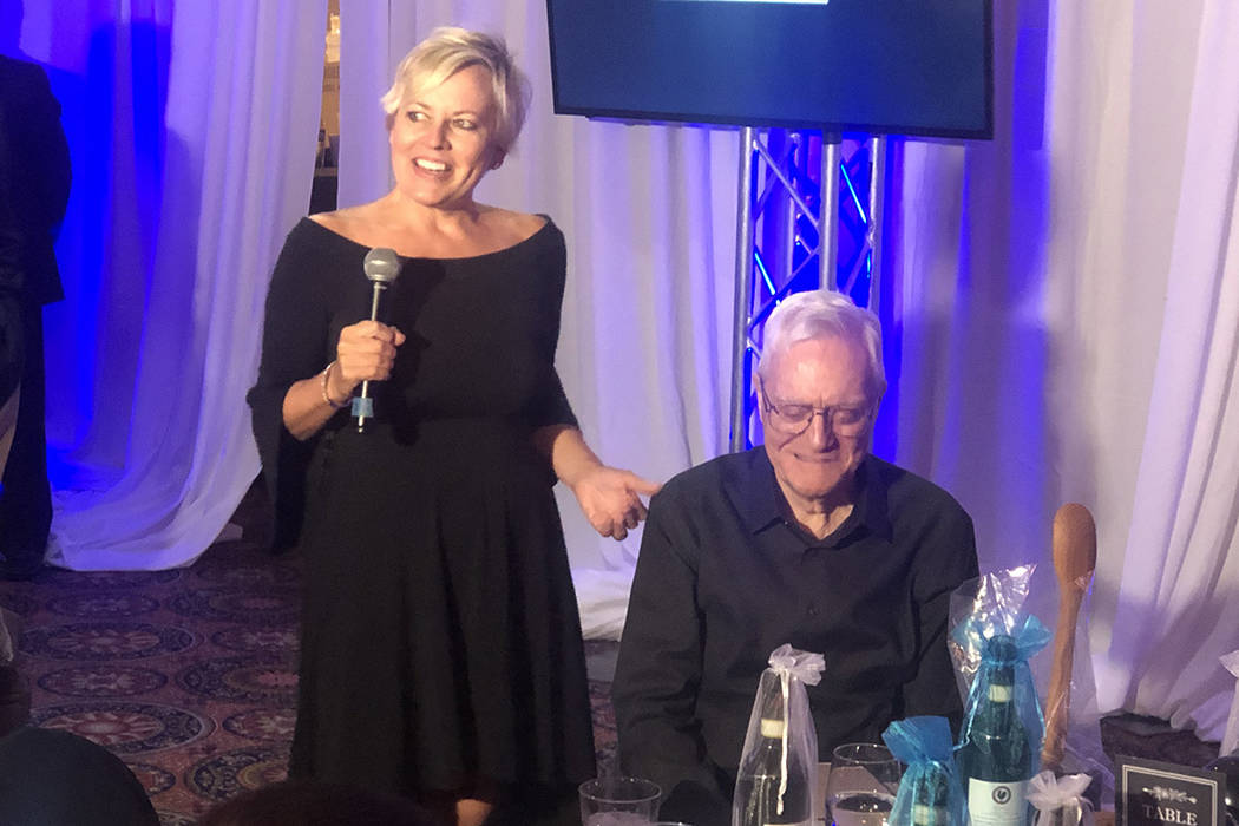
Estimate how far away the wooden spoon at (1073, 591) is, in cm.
346.2
